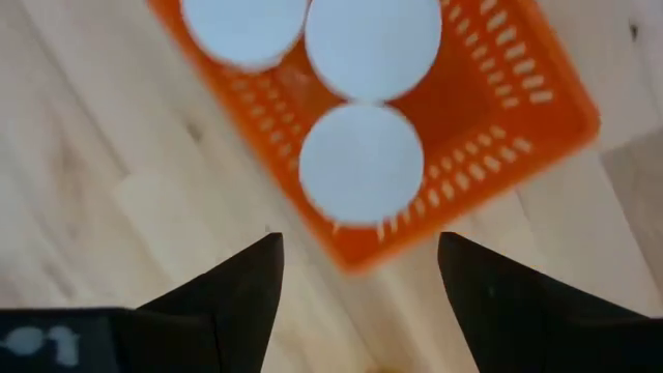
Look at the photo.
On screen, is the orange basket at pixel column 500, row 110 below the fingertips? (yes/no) no
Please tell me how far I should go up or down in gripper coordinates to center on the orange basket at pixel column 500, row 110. up by 3.6 cm
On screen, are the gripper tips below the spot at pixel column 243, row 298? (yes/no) no
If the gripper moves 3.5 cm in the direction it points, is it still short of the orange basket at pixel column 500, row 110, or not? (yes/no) yes
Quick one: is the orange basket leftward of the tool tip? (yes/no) no
